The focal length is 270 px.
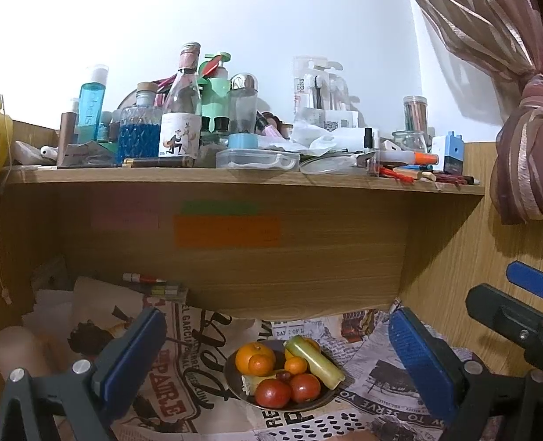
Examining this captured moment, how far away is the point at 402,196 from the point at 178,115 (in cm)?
50.5

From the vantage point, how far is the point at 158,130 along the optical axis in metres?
0.299

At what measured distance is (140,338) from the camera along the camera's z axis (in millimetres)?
81

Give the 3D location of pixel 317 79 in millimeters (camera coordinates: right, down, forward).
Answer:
(82, -258, 441)

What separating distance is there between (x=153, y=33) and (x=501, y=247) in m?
0.764

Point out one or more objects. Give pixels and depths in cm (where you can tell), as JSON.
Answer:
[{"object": "tied curtain", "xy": [537, 164]}, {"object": "wooden shelf", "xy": [234, 175], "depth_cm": 28.1}, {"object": "yellow-green cylinder-shaped fruit", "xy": [315, 362], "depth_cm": 37.1}]

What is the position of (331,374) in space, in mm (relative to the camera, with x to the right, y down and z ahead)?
(90, 231, 353)

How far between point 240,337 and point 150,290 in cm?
19.5

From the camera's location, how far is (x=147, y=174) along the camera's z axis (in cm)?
26.4

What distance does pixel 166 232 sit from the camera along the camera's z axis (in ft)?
1.593

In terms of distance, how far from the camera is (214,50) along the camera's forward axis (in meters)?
0.456

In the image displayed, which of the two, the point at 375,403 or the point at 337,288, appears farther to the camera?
the point at 337,288

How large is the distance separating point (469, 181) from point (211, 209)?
18.34 inches

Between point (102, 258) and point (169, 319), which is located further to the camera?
point (102, 258)

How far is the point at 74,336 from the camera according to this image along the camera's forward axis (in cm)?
31.6

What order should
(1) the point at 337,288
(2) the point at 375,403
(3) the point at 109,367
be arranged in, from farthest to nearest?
(1) the point at 337,288, (2) the point at 375,403, (3) the point at 109,367

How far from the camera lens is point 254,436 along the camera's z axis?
0.277 meters

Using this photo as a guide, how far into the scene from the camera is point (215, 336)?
0.451 metres
